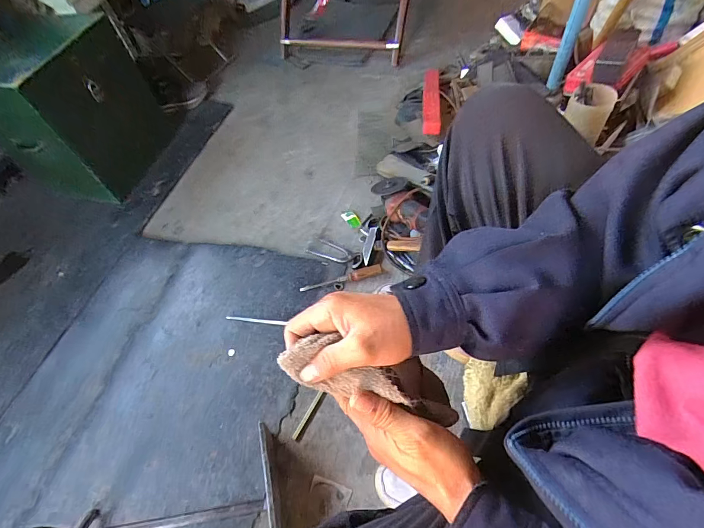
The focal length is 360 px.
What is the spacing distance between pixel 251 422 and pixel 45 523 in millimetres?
402

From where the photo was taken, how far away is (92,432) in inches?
28.00

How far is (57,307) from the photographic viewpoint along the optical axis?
880 mm

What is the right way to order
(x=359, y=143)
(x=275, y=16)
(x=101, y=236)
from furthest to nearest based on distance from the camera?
(x=275, y=16) → (x=359, y=143) → (x=101, y=236)

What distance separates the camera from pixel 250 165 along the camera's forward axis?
113.2 cm

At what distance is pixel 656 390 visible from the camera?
24.9 centimetres

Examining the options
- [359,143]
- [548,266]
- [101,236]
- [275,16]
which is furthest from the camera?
[275,16]

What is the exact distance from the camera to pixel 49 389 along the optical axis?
757 mm

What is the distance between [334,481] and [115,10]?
152.3 cm

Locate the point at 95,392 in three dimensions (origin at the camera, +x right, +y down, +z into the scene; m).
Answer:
(-0.565, 0.283, 0.756)

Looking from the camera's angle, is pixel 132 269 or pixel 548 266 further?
pixel 132 269

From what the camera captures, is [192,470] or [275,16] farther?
[275,16]

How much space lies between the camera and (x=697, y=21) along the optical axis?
0.754 m

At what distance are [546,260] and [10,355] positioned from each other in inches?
43.40

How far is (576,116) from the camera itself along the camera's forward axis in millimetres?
688

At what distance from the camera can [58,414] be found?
726mm

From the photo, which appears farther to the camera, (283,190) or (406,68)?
(406,68)

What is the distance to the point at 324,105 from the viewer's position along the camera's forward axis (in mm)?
1255

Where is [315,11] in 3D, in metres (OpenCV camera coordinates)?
(-0.131, -0.877, 1.279)

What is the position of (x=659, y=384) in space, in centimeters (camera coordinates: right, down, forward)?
(21.5, 8.5, 25.2)

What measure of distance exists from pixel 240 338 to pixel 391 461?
0.597 metres

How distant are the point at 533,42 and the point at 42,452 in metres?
1.433

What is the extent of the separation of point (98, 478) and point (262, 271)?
54.0cm
